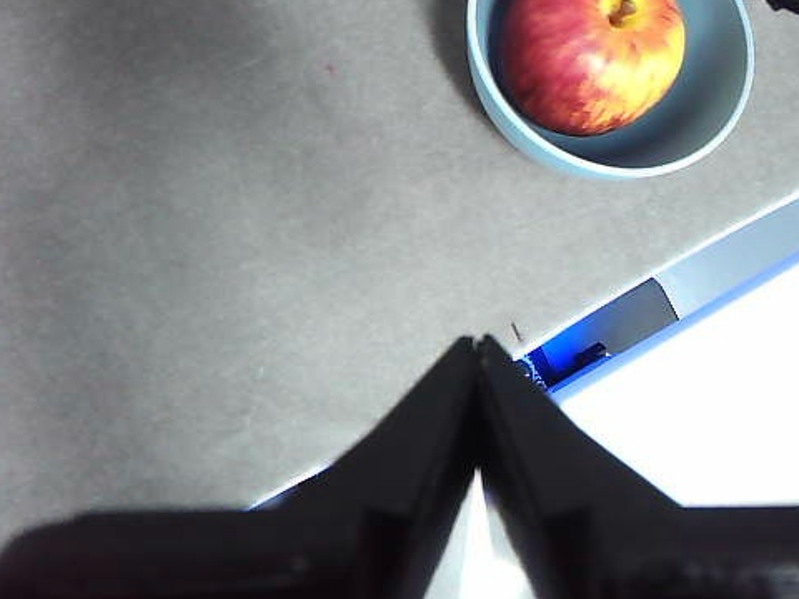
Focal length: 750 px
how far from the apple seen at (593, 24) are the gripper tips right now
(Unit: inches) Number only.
7.7

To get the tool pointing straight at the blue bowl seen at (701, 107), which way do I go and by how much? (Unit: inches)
3.7 to the right and 0.0 up

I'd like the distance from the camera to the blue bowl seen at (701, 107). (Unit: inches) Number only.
12.4

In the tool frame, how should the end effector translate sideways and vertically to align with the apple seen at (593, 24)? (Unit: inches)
1.7 to the right and 1.4 up

